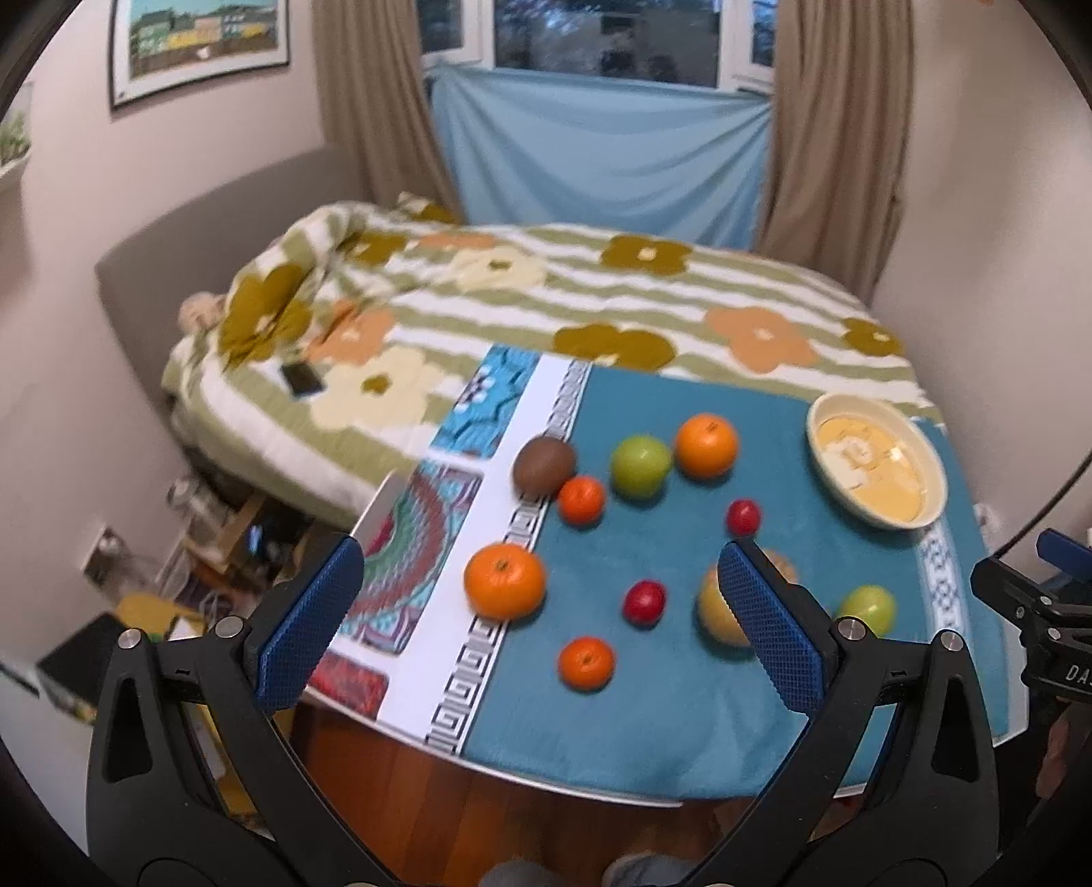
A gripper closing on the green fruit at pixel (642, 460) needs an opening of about 5.1 centimeters.
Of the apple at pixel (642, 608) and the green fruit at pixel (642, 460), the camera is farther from the green fruit.
